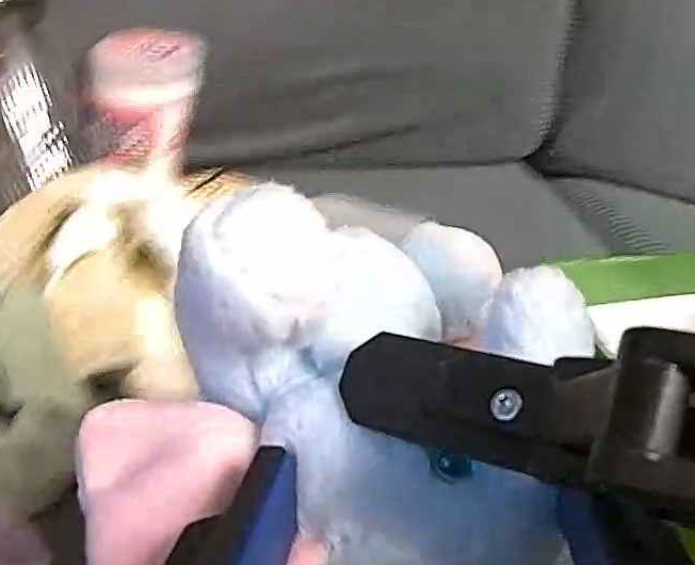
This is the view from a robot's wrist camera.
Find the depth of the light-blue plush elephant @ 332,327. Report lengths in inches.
4.8

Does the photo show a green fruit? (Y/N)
N

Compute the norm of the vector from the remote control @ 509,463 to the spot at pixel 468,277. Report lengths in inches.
no remote control visible

